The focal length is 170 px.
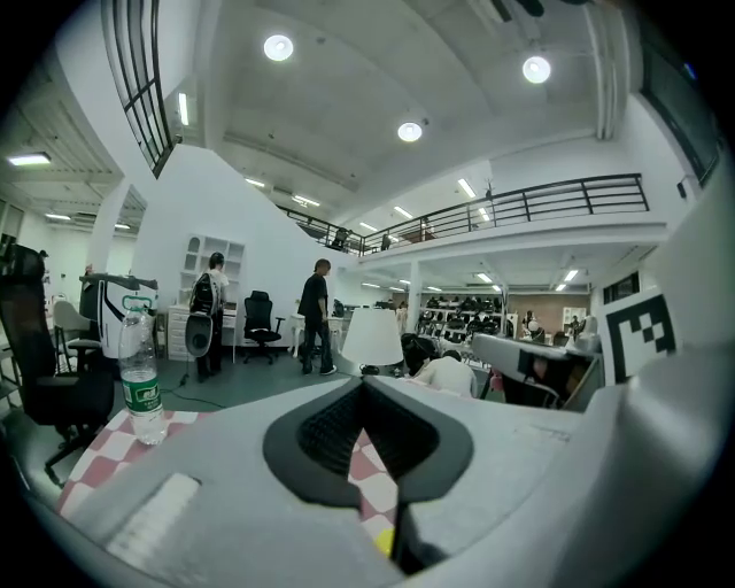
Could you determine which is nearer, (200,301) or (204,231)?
(200,301)

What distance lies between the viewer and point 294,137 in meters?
4.195

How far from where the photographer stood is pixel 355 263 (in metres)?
6.218

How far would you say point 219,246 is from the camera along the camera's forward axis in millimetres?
2357

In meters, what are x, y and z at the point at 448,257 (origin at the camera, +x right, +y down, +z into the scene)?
(1.957, -0.733, 3.638)

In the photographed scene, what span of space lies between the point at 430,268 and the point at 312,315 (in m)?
3.636

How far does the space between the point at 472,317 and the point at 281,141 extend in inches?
293.75

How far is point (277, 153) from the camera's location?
186.34 inches

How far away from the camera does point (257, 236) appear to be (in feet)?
9.307

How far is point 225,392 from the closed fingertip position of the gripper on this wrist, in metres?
2.244

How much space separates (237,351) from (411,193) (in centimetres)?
706.7

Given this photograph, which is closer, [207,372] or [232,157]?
[207,372]

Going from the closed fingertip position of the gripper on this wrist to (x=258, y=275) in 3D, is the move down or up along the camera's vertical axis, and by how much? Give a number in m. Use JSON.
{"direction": "up", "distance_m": 0.327}

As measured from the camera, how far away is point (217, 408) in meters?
1.147

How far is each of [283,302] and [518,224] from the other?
463.4cm

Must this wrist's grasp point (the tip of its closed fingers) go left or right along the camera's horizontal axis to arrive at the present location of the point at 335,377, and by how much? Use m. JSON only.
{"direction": "left", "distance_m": 0.387}

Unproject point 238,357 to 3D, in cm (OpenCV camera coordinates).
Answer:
(-201.8, 111.0, 240.3)

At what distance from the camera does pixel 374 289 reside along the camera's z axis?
26.442ft

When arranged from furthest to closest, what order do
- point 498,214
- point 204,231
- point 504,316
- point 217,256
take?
point 498,214
point 504,316
point 204,231
point 217,256

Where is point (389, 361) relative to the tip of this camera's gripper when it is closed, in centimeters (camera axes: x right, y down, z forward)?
(8.0, 16.7, 40.3)

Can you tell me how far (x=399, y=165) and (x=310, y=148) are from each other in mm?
2984

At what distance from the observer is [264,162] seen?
16.800 feet

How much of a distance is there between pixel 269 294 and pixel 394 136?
5186 mm

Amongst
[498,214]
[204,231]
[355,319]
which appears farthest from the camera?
[498,214]

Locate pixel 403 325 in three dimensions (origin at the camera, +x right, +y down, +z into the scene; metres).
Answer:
(1.022, 0.857, 4.098)

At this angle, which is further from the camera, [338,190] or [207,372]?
[338,190]

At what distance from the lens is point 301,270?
3457mm
